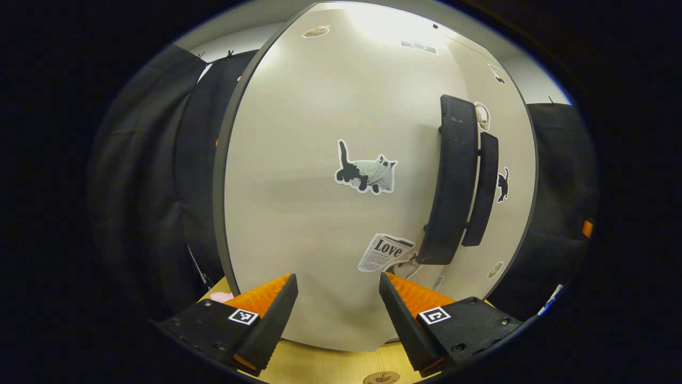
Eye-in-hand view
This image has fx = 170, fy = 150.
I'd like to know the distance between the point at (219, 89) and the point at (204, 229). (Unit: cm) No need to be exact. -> About 79 cm
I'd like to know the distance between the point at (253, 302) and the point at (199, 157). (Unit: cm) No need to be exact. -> About 79 cm
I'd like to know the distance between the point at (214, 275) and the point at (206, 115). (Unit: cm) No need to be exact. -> About 93 cm
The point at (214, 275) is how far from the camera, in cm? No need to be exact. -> About 64 cm
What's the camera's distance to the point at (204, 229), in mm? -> About 610 mm
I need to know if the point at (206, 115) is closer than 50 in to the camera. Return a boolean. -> True
